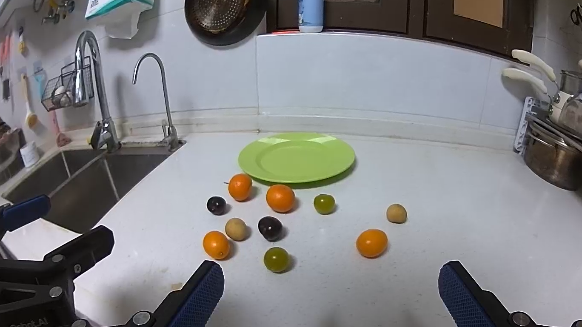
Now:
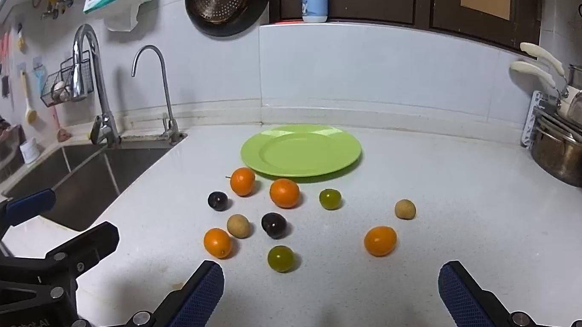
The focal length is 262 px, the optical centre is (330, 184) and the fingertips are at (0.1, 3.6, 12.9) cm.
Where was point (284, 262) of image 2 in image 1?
[279, 263]
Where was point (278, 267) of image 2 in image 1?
[273, 268]
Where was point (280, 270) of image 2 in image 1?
[275, 270]
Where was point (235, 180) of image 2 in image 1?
[233, 185]
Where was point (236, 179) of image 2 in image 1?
[234, 185]
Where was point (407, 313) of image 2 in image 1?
[396, 311]
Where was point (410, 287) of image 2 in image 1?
[399, 286]
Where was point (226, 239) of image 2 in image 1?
[224, 241]
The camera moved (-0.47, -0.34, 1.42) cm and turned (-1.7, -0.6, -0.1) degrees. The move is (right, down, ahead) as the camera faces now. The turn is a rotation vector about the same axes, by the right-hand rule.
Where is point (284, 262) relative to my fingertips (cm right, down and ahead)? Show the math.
Match in image 1: (279, 263)
Lens distortion: small
Without the rotation = (279, 263) rotated by (1.7, 0.6, 0.1) degrees = (282, 254)
Disparity in y = 254 - 262 = -8 px, too small to triangulate
Estimated depth ≈ 24.5 cm
Right of the camera ≈ -4.5 cm
Down from the camera ≈ 7.6 cm
Offset = (right, down, depth) - fingertips = (-4.5, 7.6, 24.5) - (0.1, 3.6, 12.9) = (-4.6, 4.0, 11.6) cm
Between the fingers? no
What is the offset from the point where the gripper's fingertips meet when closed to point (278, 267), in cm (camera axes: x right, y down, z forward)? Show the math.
Match in image 1: (273, 268)
Lens distortion: small
Without the rotation = (273, 268) rotated by (1.7, 0.6, 0.1) degrees = (276, 259)
Disparity in y = 259 - 267 = -8 px, too small to triangulate
Estimated depth ≈ 24.6 cm
Right of the camera ≈ -5.2 cm
Down from the camera ≈ 8.2 cm
Offset = (right, down, depth) - fingertips = (-5.2, 8.2, 24.6) - (0.1, 3.6, 12.9) = (-5.3, 4.6, 11.7) cm
Between the fingers? no
